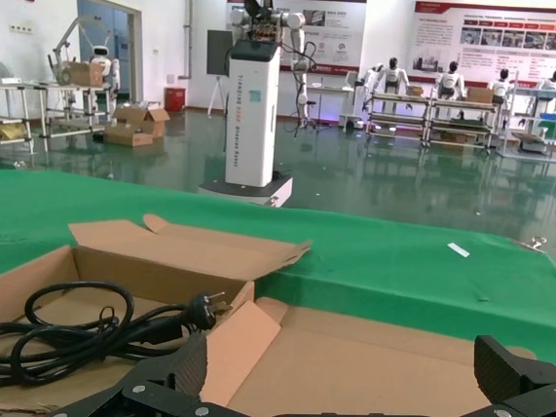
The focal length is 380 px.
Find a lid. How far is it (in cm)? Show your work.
Pixel: (237, 256)
Edge pixels: (70, 225), (288, 264)
Size in the image = √((288 - 70)² + (264 - 225)²) = 221 px
Real size ≈ 32.1 cm
Distance from the camera = focal length · real size / size in the image = 380 · 32.1 / 221 = 55.2 cm
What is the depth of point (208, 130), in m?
5.747
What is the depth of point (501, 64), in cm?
583.4
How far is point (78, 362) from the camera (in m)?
0.354
